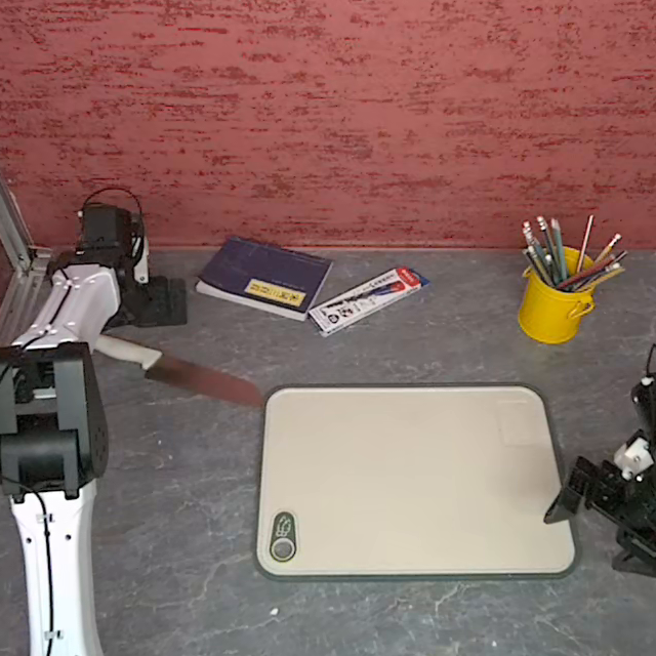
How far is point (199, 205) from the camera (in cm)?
119.8
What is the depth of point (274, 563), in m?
0.895
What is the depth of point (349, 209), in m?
1.208
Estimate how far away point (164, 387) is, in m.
1.066
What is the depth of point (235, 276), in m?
1.186
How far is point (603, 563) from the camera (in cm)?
90.3
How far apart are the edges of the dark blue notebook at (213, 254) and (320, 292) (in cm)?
18.9
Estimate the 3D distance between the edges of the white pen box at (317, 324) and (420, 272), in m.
0.188
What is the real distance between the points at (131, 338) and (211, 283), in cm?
14.9
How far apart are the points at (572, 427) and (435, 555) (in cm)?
27.7
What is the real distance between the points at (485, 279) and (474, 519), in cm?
43.0
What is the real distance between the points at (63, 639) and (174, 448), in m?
0.363
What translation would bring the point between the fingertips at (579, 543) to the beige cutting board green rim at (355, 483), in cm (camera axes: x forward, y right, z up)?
11.2, -25.5, 4.5
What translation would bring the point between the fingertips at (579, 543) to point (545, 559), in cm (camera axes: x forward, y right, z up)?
4.9, -2.6, -3.3
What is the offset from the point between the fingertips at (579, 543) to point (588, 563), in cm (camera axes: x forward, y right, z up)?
5.4, 2.8, -4.0
